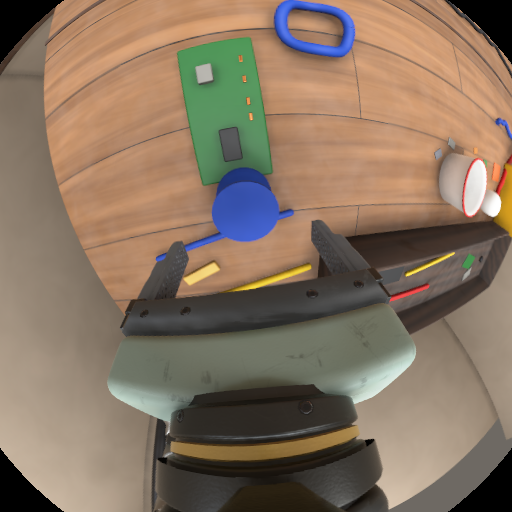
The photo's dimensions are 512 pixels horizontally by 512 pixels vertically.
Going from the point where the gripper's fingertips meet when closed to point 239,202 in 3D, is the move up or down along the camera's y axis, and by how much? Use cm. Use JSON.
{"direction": "up", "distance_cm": 3.8}

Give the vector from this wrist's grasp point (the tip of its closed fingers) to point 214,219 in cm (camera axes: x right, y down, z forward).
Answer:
(-3.5, -2.3, 2.6)

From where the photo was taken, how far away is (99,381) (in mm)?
697

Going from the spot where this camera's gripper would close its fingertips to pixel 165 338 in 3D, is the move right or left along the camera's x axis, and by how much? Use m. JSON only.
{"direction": "left", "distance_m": 0.026}

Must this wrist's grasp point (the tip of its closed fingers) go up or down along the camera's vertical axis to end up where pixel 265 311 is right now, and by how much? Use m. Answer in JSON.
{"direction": "down", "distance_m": 0.034}

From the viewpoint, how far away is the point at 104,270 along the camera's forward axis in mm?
286

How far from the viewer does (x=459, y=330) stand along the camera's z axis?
105.4 cm

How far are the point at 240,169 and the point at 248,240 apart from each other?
0.083 meters

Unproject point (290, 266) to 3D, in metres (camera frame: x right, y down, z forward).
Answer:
(0.056, 0.017, 0.308)

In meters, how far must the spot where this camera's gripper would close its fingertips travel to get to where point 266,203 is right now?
0.046

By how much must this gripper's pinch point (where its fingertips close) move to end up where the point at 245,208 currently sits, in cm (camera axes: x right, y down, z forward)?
(-0.3, -3.3, 2.2)

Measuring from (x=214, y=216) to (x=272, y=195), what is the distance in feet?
0.200

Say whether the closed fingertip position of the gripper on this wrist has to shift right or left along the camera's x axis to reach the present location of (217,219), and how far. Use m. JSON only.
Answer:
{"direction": "left", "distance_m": 0.032}

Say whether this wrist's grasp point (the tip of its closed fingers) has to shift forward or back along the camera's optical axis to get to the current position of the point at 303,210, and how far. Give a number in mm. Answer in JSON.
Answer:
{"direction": "forward", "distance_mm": 94}

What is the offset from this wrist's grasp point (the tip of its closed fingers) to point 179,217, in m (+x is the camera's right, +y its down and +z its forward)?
(-0.099, -0.039, 0.086)

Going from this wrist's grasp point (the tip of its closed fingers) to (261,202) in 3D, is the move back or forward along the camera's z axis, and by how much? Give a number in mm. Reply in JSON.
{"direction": "forward", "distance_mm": 19}

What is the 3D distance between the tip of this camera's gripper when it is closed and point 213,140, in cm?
13.2

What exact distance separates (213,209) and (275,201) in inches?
2.41

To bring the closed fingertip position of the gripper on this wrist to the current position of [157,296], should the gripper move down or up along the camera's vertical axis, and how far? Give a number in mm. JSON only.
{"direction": "down", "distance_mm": 38}

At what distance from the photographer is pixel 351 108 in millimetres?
178
